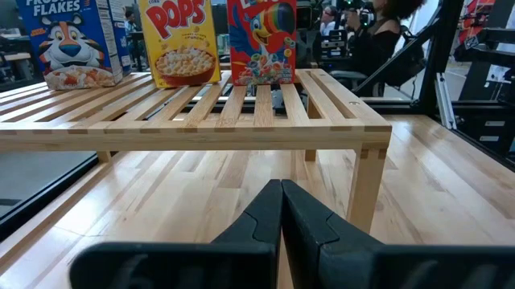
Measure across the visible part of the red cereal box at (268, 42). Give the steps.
Real size ≈ 6.9 cm
Edges: (230, 42), (294, 42)
Apparent size = 294 − 230 = 64 px
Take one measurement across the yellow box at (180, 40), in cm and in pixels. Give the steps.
Real size ≈ 7.4 cm
Edges: (146, 45), (215, 36)
Apparent size = √((215 − 146)² + (45 − 36)²) = 70 px
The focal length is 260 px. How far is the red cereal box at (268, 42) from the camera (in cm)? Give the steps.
Depth = focal length × real size / apparent size = 260 × 6.9 / 64 = 28.0 cm
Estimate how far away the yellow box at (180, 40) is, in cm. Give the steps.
Depth = focal length × real size / apparent size = 260 × 7.4 / 70 = 27.5 cm
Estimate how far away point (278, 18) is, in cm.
26.9
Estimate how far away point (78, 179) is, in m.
0.450
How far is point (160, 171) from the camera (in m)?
0.466
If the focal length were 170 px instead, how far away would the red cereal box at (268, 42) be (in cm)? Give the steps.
Depth = focal length × real size / apparent size = 170 × 6.9 / 64 = 18.3 cm
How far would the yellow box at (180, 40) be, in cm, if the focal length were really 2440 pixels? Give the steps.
Depth = focal length × real size / apparent size = 2440 × 7.4 / 70 = 257.9 cm
